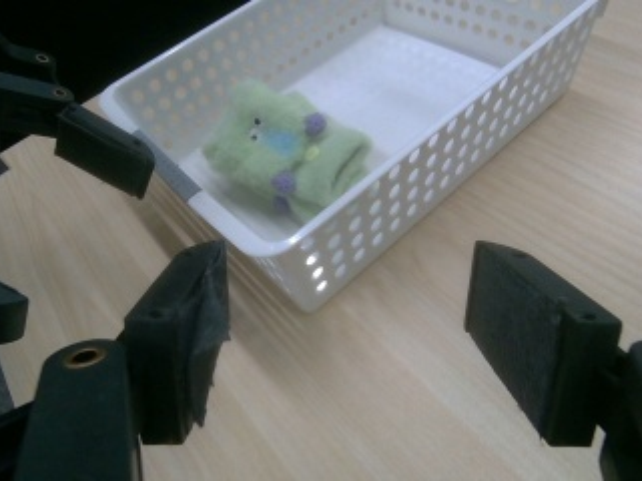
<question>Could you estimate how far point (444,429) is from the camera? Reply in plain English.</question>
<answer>The depth of point (444,429) is 8.6 in.</answer>
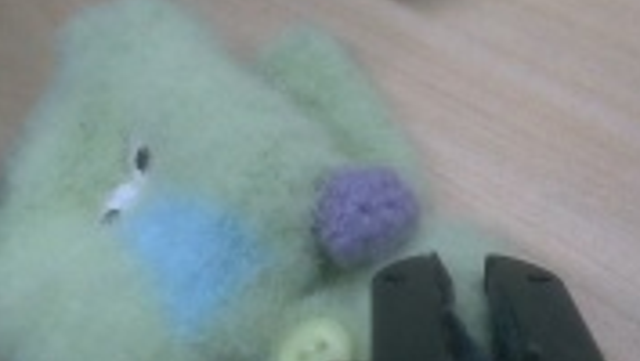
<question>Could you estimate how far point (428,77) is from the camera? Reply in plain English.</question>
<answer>The depth of point (428,77) is 6.1 in.</answer>
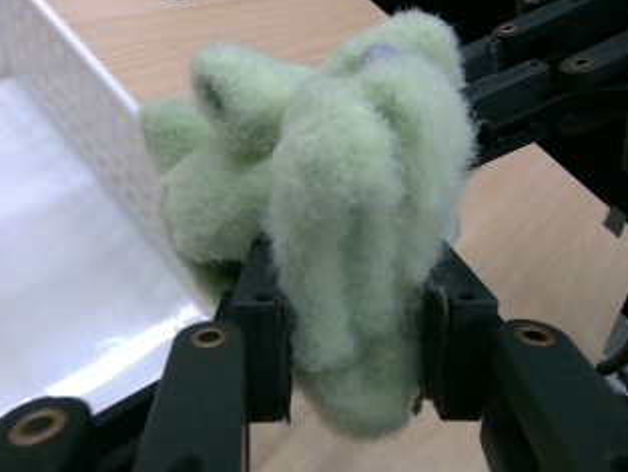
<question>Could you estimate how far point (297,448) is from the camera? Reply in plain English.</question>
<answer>The depth of point (297,448) is 9.1 in.</answer>
